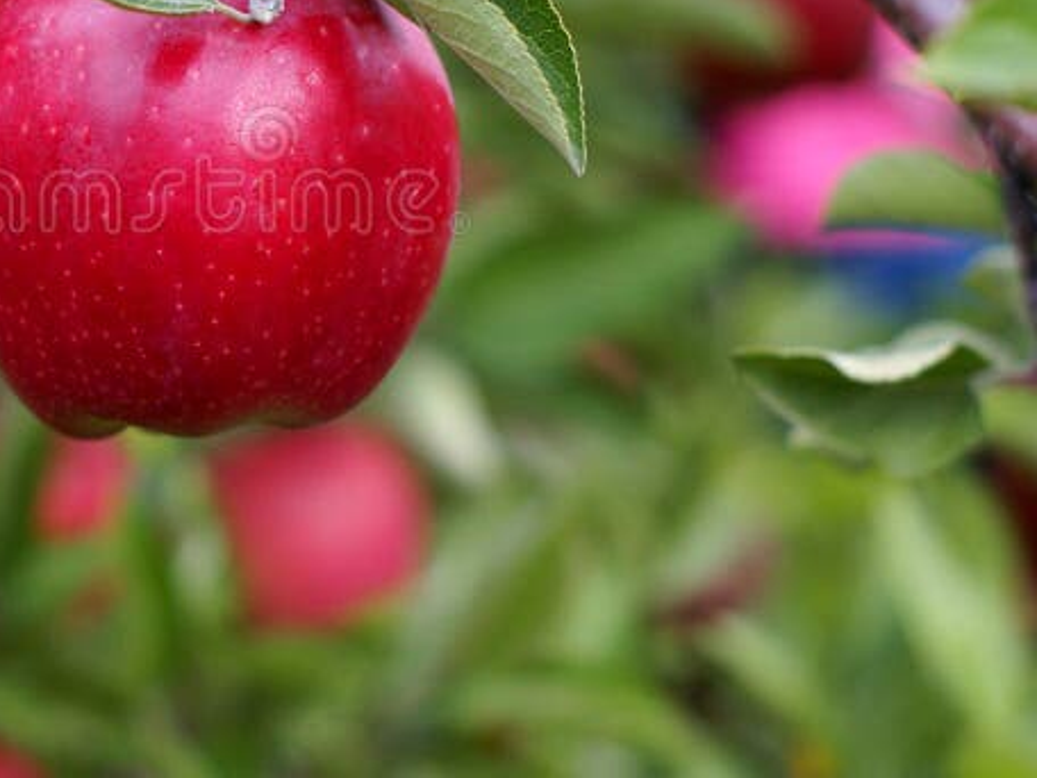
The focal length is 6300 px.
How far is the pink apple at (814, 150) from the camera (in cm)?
167.5
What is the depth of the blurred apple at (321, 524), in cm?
148.9
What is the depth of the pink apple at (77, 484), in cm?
149.0
